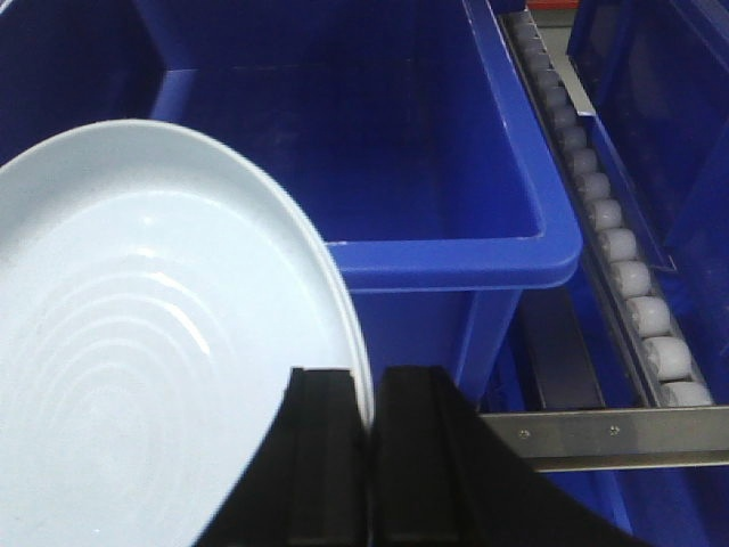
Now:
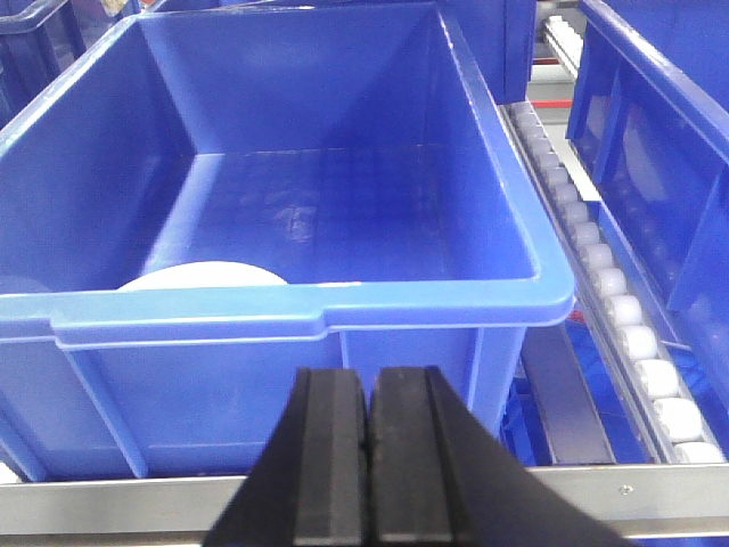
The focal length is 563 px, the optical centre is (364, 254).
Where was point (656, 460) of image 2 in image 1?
[644, 401]
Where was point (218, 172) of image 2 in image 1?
[191, 90]
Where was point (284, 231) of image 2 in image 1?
[264, 160]
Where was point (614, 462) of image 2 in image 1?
[603, 406]
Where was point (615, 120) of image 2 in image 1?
[622, 36]
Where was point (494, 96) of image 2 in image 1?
[493, 7]
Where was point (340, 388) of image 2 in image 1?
moved
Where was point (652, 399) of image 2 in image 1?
[642, 337]
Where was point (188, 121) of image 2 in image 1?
[155, 32]
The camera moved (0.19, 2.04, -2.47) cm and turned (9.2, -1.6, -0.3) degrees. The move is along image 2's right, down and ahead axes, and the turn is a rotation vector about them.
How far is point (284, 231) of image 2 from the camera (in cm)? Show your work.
Same point in image 1: (264, 160)
Lens distortion: small
Without the rotation = (264, 160) rotated by (-9.2, 1.6, 0.3) degrees = (282, 251)
Disparity in y = 251 - 231 = 20 px
Pixels from centre = 251 - 254 = -3 px
Depth = (focal length * move down - pixels from centre * move ahead) / disparity = (563 * 2.04 - (-3) * (-2.47)) / 20 = (1148.52 - 7.41) / 20 = 1141.11 / 20 = 57.1 cm
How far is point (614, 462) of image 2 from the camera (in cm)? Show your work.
Same point in image 1: (603, 406)
Lens distortion: small
Without the rotation = (603, 406) rotated by (-9.2, 1.6, 0.3) degrees = (636, 512)
Disparity in y = 512 - 462 = 50 px
Pixels from centre = 512 - 254 = 258 px
Depth = (focal length * move down - pixels from centre * move ahead) / disparity = (563 * 2.04 - 258 * (-2.47)) / 50 = (1148.52 - (-637.26)) / 50 = 1785.78 / 50 = 35.7 cm
